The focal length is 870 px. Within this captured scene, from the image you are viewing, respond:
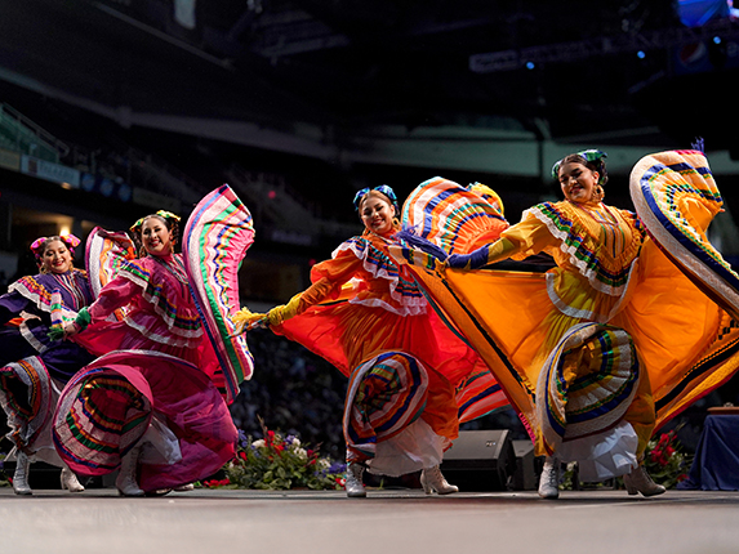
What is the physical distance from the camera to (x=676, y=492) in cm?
571

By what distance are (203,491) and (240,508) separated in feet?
9.18

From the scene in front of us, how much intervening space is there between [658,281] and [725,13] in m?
10.5

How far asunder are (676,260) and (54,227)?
15.9m

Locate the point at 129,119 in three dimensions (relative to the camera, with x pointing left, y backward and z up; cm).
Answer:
(547, -1975, 360)

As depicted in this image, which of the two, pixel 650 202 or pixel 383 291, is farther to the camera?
pixel 383 291

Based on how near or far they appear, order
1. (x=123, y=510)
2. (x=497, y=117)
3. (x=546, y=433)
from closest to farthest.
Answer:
(x=123, y=510) < (x=546, y=433) < (x=497, y=117)

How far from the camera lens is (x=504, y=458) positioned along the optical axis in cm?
630

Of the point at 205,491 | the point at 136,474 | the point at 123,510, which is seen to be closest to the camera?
the point at 123,510

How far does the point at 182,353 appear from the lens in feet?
16.5

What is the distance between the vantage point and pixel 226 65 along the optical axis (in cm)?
2066

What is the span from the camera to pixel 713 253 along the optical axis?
401cm

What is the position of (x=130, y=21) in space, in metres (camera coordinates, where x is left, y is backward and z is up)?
(5.08, -18.42, 5.45)

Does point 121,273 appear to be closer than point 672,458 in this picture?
Yes

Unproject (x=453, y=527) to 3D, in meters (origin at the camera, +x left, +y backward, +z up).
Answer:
(-0.24, -2.52, -0.72)

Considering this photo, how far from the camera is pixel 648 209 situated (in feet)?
13.4

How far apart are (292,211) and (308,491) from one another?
16.1 meters

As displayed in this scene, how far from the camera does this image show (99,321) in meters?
5.17

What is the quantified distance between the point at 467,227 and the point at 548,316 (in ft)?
3.29

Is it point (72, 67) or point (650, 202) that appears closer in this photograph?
point (650, 202)

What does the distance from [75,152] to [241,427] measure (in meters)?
7.50

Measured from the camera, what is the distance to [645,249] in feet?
14.4

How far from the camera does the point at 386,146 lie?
2228 cm
